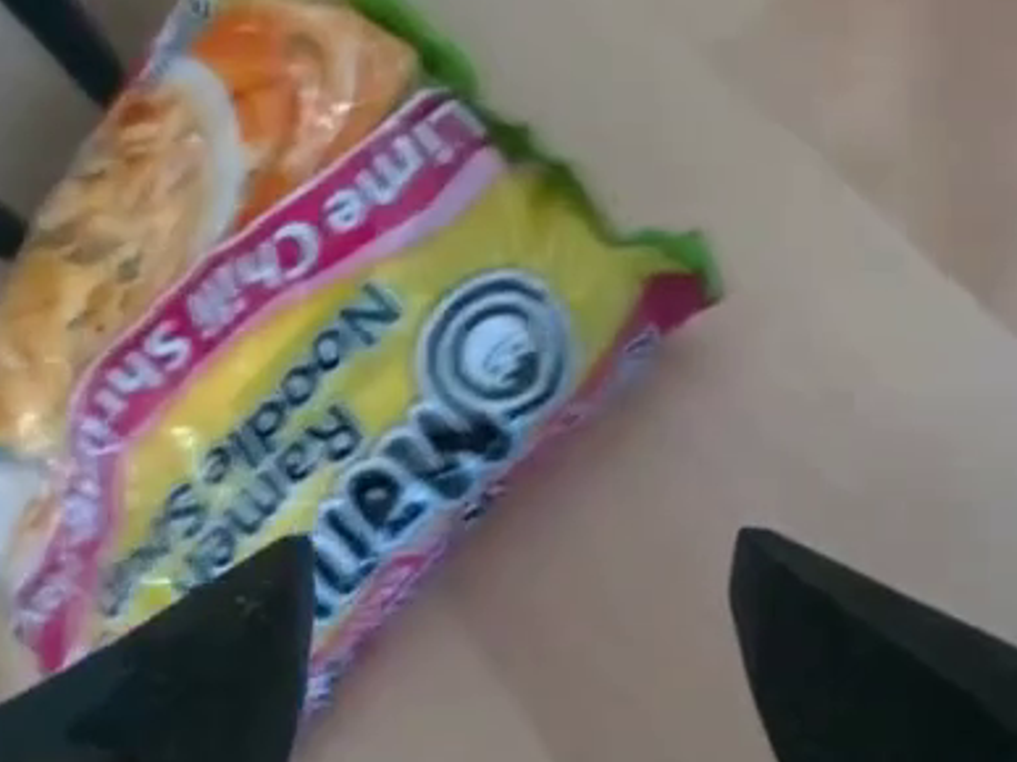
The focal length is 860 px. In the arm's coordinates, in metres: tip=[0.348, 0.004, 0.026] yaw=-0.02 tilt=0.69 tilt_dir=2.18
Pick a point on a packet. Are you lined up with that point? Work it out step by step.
Packet: pixel (329, 303)
Going straight down, the gripper lands at: (597, 571)
Offset right in the picture ≈ -0.028 m
Offset up in the picture ≈ 0.038 m
Picture right, in the arm's axes = (cos(yaw), sin(yaw)) = (cos(-0.02), sin(-0.02)) = (1.000, -0.020)
Picture up, in the arm's axes = (-sin(yaw), cos(yaw)) = (0.020, 1.000)
Move = offset right × picture right + offset up × picture up = -0.028 × (1.000, -0.020) + 0.038 × (0.020, 1.000) = (-0.027, 0.039) m
Target = tip + move = (0.348, 0.004) + (-0.027, 0.039) = (0.321, 0.043) m
Length of the move = √((-0.027)² + 0.039²) = 0.047 m
Lined up (within 0.02 m)? 0.047 ≥ 0.02, so no
